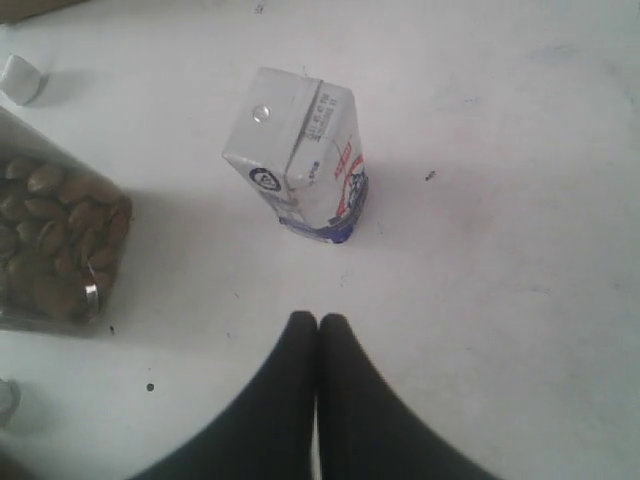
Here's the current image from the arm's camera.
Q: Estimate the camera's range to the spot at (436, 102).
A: 30.2 centimeters
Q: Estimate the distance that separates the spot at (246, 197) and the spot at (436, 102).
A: 13.0 centimeters
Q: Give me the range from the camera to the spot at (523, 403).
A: 24.3 centimeters
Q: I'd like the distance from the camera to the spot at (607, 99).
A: 28.3 centimeters
